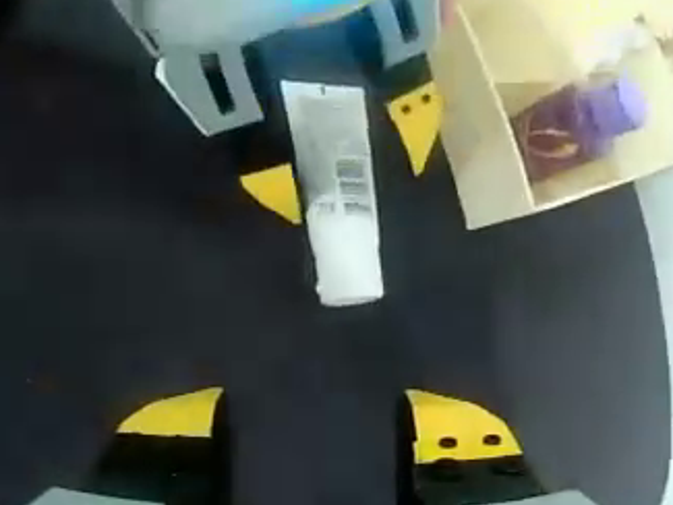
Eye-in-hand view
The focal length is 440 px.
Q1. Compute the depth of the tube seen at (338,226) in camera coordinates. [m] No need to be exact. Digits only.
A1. 0.19

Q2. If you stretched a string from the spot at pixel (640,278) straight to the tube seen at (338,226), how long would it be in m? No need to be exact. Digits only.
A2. 0.30

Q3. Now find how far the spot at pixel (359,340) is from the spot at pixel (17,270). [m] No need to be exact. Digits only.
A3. 0.16

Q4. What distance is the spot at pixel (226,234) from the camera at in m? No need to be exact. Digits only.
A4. 0.19

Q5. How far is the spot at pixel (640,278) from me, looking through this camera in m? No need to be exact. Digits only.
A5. 0.32

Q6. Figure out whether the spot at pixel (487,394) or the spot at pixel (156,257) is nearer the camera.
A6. spot at pixel (156,257)

